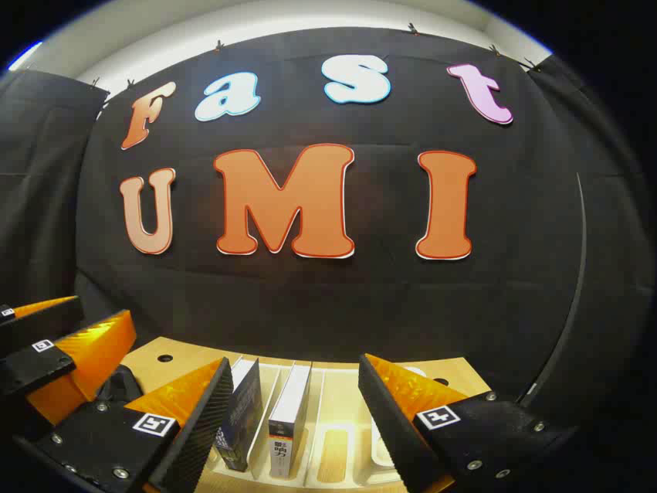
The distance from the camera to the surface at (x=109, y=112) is 64.3 cm.
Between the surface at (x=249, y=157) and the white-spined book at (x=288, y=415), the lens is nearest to the white-spined book at (x=288, y=415).
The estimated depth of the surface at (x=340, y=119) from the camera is 54.8 cm.
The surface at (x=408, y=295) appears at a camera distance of 60.3 cm.
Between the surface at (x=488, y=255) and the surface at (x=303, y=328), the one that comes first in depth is the surface at (x=488, y=255).
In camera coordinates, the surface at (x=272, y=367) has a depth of 40.5 cm.
